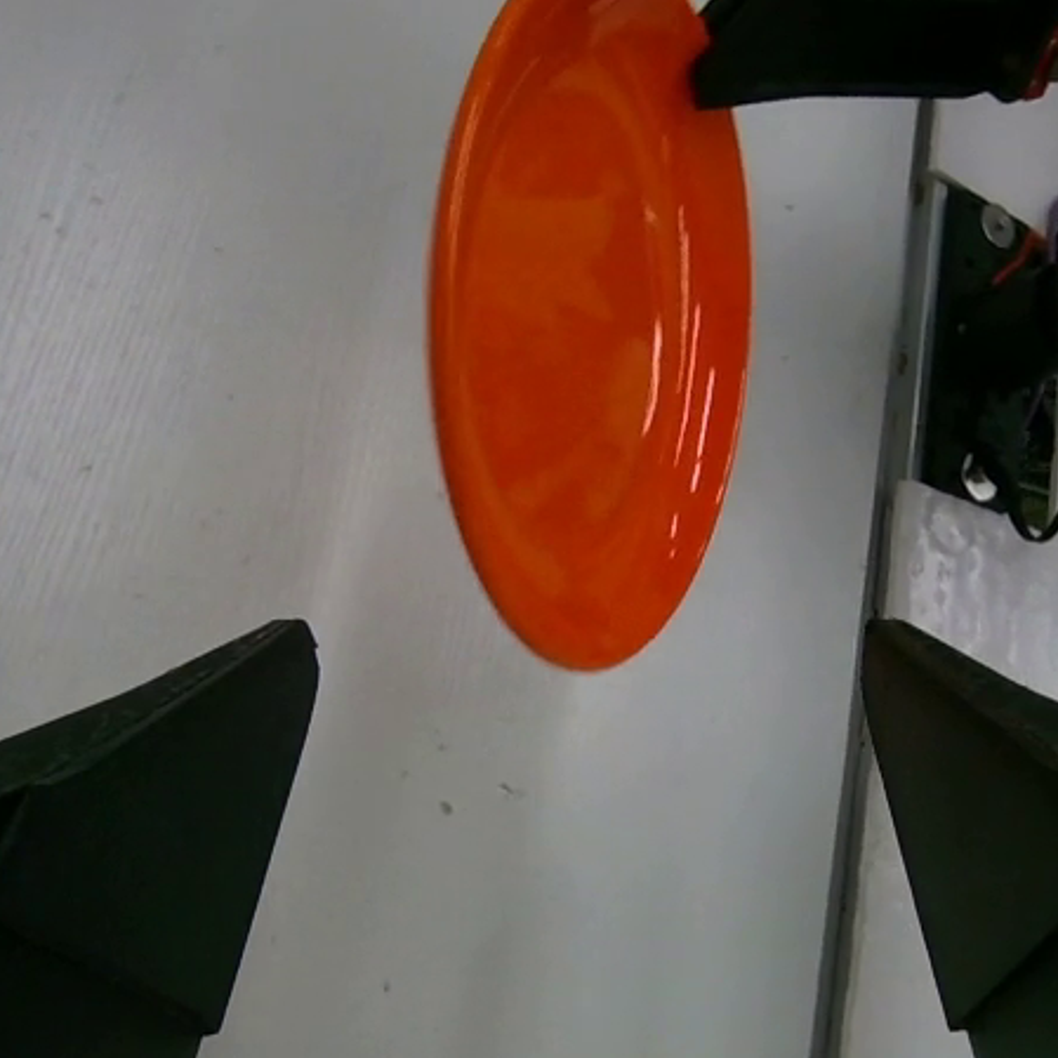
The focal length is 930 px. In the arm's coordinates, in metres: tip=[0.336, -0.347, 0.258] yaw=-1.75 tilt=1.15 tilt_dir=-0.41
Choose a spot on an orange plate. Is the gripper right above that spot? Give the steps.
Orange plate: at (592, 255)
Going straight down, the gripper lands at: (523, 650)
Error right in the picture: about 0.018 m
Error up in the picture: about 0.090 m
Picture right, in the arm's axes = (cos(yaw), sin(yaw)) = (cos(-1.75), sin(-1.75)) = (-0.178, -0.984)
Picture up, in the arm's axes = (-sin(yaw), cos(yaw)) = (0.984, -0.178)
Move = error right * picture right + error up * picture up = 0.018 * (-0.178, -0.984) + 0.090 * (0.984, -0.178) = (0.085, -0.034) m
Goal = tip + move = (0.336, -0.347) + (0.085, -0.034) = (0.421, -0.381) m
Distance to move = sqrt(0.085^2 + (-0.034)^2) = 0.092 m
Lined up (within 0.02 m)? 0.092 >= 0.02, so no
